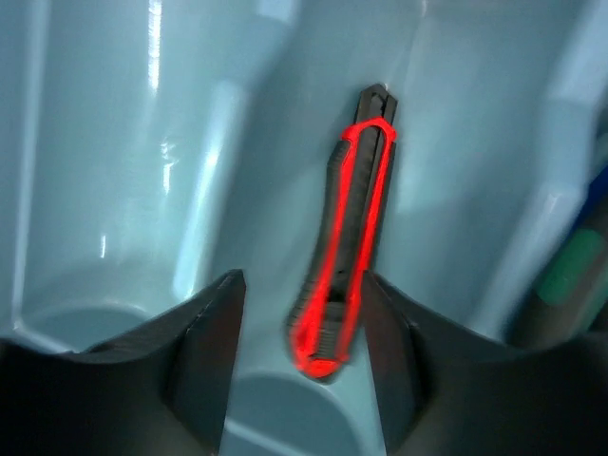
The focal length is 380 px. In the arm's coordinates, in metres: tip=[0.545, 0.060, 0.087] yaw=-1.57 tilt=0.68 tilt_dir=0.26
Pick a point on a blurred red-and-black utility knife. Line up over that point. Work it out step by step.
Blurred red-and-black utility knife: at (347, 257)
Going straight down, the gripper lands at: (318, 251)
Offset right in the image ≈ 0.014 m
Offset up in the image ≈ -0.004 m
Image right, in the arm's axes = (cos(yaw), sin(yaw)) = (cos(-1.57), sin(-1.57)) = (0.001, -1.000)
Image up, in the arm's axes = (-sin(yaw), cos(yaw)) = (1.000, 0.001)
Move = offset right · image right + offset up · image up = 0.014 · (0.001, -1.000) + (-0.004) · (1.000, 0.001) = (-0.004, -0.014) m
Goal = tip + move = (0.545, 0.060) + (-0.004, -0.014) = (0.541, 0.046) m
Distance to move = √((-0.004)² + (-0.014)²) = 0.015 m
Lined up before the move (within 0.02 m)? 0.015 < 0.02, so yes
